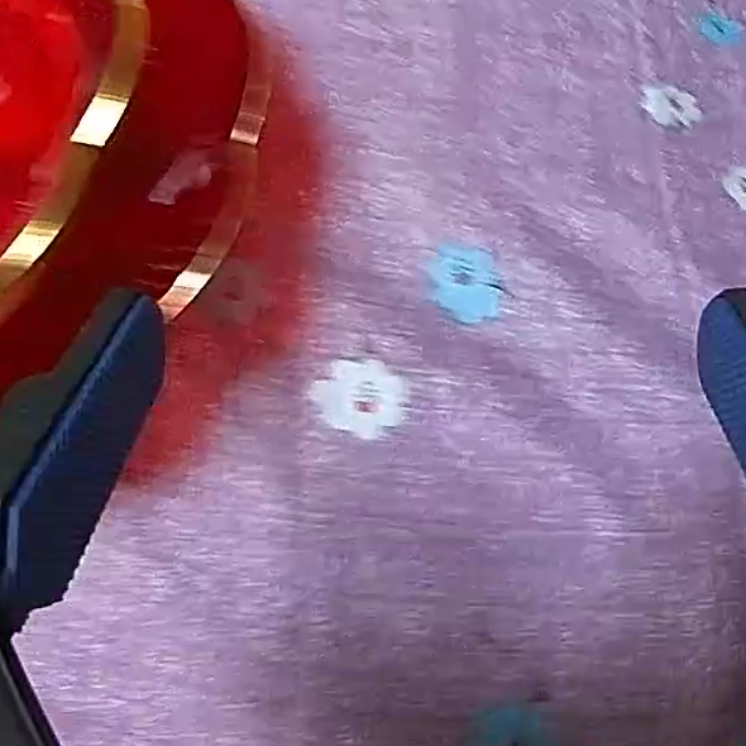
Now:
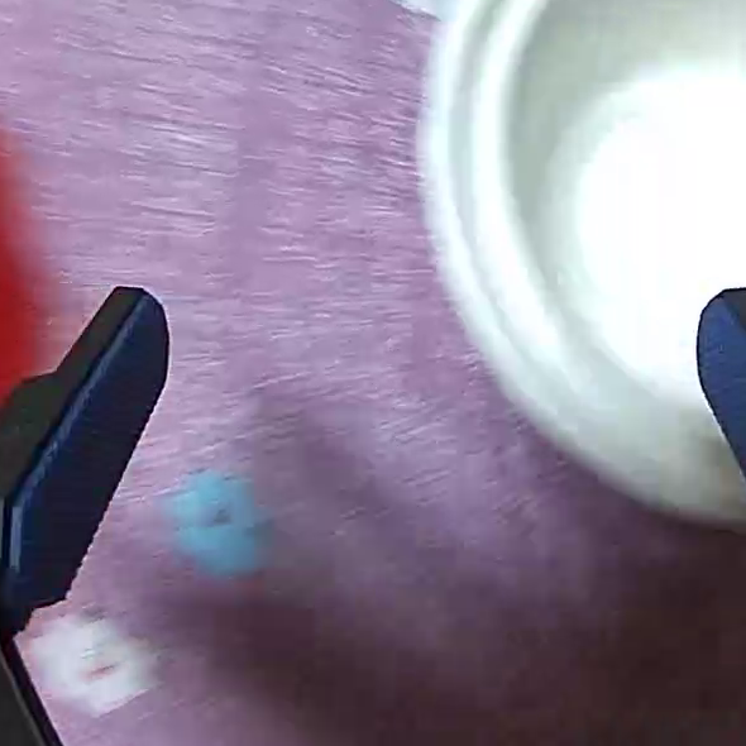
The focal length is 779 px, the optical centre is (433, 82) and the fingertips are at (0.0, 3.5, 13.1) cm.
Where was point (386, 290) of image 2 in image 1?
[580, 128]
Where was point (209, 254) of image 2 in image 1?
[449, 104]
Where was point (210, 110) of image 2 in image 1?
[435, 13]
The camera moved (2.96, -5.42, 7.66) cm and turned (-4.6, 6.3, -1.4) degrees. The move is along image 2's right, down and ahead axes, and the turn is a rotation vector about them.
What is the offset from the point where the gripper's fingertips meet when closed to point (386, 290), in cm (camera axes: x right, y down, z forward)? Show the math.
Match in image 1: (580, 128)
Lens distortion: small
With the camera's turn undone = (580, 128) rotated by (4.6, -6.3, 1.4) degrees = (492, 68)
Disparity in y = 68 - 290 = -222 px
Pixels from centre = 68 - 82 = -14 px
Depth = (focal length × move down - pixels from centre × move ahead) / disparity = (779 × (-5.42) - (-14) × 7.66) / (-222) = (-4222.18 - (-107.24)) / (-222) = -4114.94 / (-222) = 18.5 cm
Right of the camera ≈ -1.1 cm
Down from the camera ≈ 5.1 cm
Offset = (right, down, depth) - fingertips = (-1.1, 5.1, 18.5) - (0.0, 3.5, 13.1) = (-1.1, 1.6, 5.4) cm
Between the fingers? no
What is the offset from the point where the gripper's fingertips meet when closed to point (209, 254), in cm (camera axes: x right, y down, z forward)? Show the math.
Match in image 1: (449, 104)
Lens distortion: small
With the camera's turn undone = (449, 104) rotated by (4.6, -6.3, 1.4) degrees = (363, 41)
Disparity in y = 41 - 254 = -213 px
Pixels from centre = 41 - 82 = -41 px
Depth = (focal length × move down - pixels from centre × move ahead) / disparity = (779 × (-5.42) - (-41) × 7.66) / (-213) = (-4222.18 - (-314.06)) / (-213) = -3908.12 / (-213) = 18.3 cm
Right of the camera ≈ -5.5 cm
Down from the camera ≈ 4.3 cm
Offset = (right, down, depth) - fingertips = (-5.5, 4.3, 18.3) - (0.0, 3.5, 13.1) = (-5.5, 0.8, 5.2) cm
Between the fingers? no
